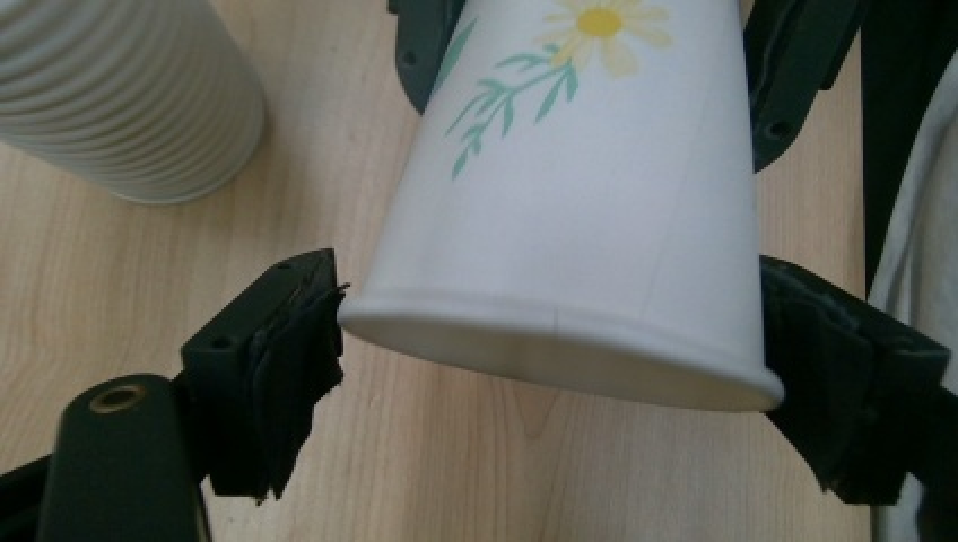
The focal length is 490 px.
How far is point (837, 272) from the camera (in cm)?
19.2
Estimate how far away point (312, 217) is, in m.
0.184
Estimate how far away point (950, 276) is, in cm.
17.7
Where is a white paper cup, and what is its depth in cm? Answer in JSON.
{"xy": [563, 274], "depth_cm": 5.4}
